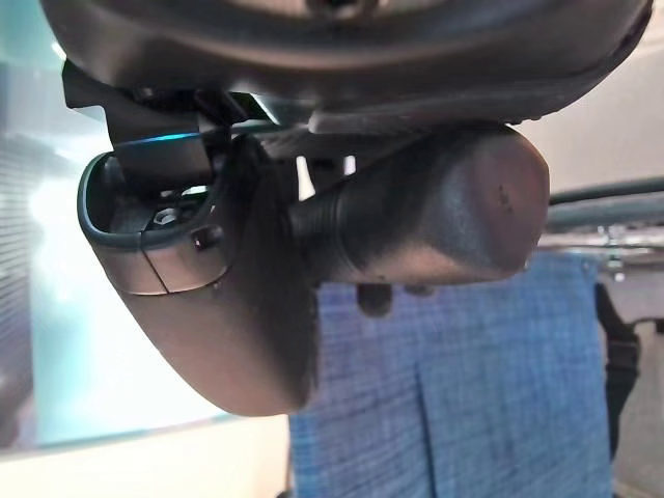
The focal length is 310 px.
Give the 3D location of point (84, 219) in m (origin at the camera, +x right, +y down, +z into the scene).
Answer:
(-0.044, -0.007, 0.056)

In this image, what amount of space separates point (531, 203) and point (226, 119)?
6.3 cm

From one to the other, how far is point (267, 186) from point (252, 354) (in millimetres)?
39

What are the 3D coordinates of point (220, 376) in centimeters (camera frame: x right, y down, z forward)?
(-2.8, 3.0, 7.9)

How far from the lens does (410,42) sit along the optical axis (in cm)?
3.9

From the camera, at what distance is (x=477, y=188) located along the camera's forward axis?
5.9 cm

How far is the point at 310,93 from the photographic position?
0.049m

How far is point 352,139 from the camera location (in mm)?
80

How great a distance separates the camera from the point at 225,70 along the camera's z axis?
0.042 m

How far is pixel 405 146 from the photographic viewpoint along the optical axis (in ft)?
0.235

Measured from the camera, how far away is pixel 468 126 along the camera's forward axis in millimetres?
62

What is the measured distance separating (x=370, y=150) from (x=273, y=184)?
0.100ft

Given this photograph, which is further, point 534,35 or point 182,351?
point 182,351

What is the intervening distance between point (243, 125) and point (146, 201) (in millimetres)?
27

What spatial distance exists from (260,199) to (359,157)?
0.128 feet

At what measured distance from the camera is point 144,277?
0.056 metres

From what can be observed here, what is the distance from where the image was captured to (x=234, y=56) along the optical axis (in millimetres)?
40

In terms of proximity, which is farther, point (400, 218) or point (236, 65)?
point (400, 218)

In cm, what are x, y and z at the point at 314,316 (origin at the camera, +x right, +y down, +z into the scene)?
(-0.5, 1.7, 8.9)

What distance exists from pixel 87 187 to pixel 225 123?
0.092 ft
